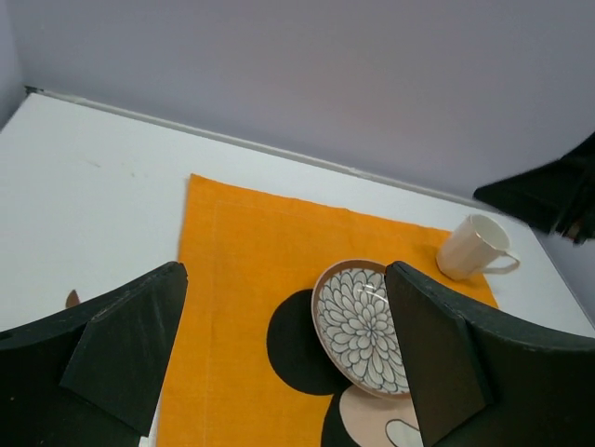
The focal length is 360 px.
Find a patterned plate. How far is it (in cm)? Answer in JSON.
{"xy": [351, 317], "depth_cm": 51.8}
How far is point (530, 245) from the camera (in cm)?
85.2
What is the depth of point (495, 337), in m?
0.070
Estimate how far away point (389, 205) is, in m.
0.740
